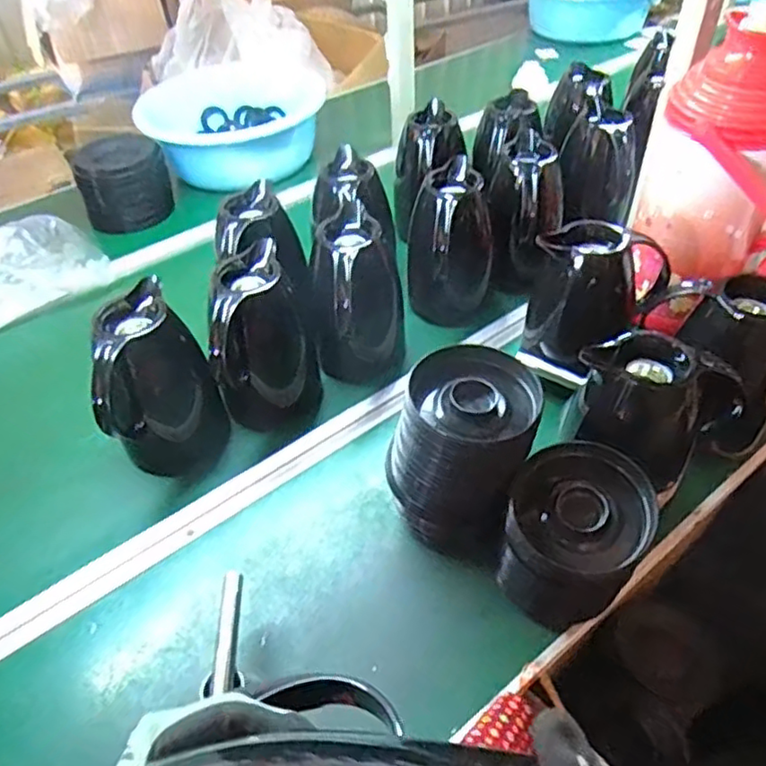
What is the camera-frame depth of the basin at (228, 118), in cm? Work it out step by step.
Edge pixels: (132, 120), (326, 88)
Physical span parallel to the image plane ≈ 41.8 cm
Span in the image = √((326 - 132)² + (120 - 88)²) = 197 px
Focal length ≈ 630 px
Depth = focal length × physical span / span in the image = 630 × 41.8 / 197 = 133.7 cm
